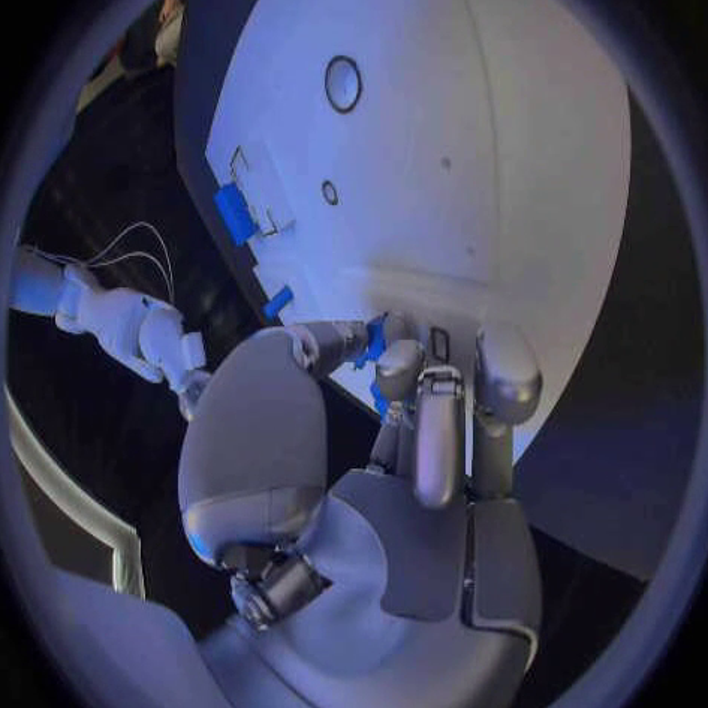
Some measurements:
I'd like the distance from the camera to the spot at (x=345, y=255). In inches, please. 5.4 in
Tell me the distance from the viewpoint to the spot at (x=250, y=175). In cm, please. 13.2 cm
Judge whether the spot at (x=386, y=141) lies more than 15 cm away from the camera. no
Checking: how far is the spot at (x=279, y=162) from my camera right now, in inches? 4.9 in
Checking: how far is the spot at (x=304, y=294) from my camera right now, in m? 0.229 m
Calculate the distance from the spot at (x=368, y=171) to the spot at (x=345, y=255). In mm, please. 56 mm
